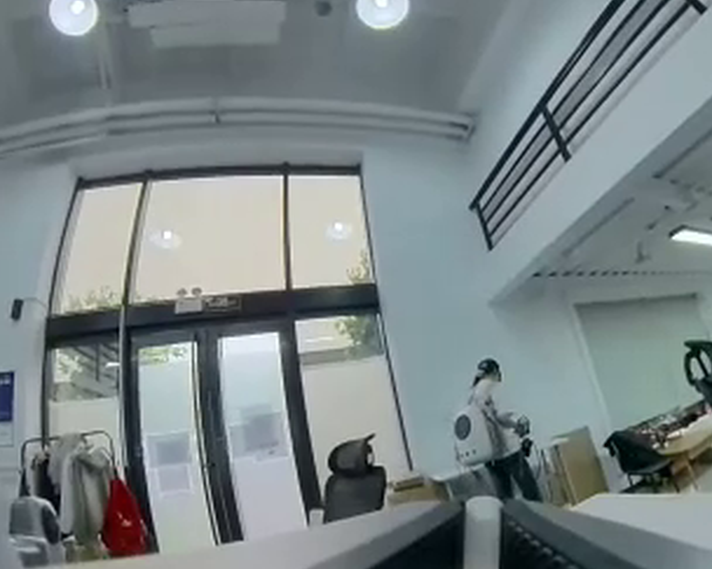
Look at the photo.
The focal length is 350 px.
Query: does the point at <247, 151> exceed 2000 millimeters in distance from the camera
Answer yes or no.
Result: yes
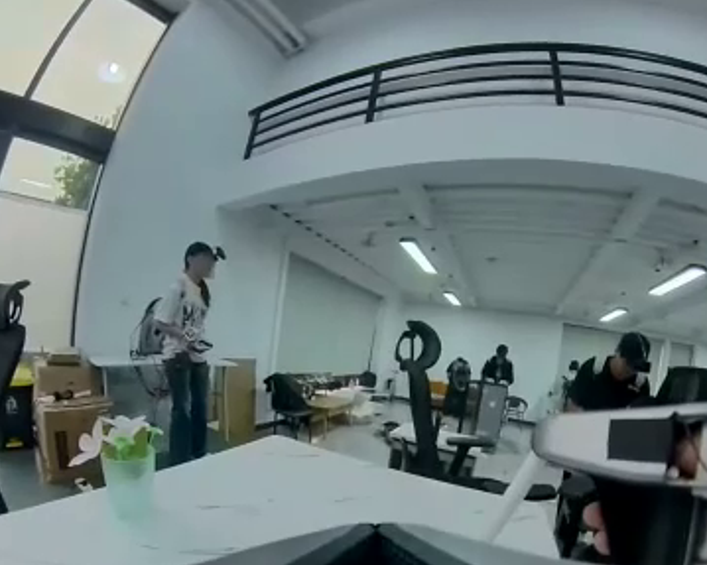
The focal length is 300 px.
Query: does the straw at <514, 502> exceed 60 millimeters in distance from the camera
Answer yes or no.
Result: yes
